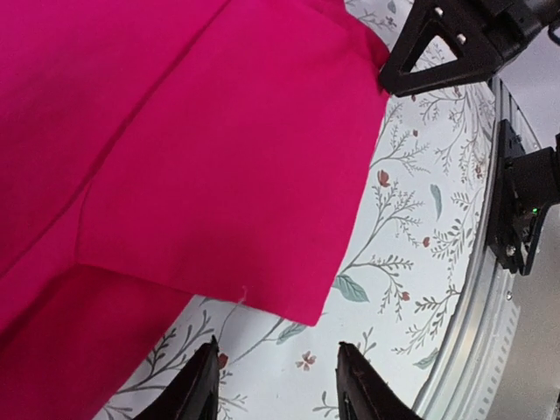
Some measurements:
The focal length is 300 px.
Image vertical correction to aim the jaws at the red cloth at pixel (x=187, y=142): up
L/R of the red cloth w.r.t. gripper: left
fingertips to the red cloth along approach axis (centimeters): 6.6
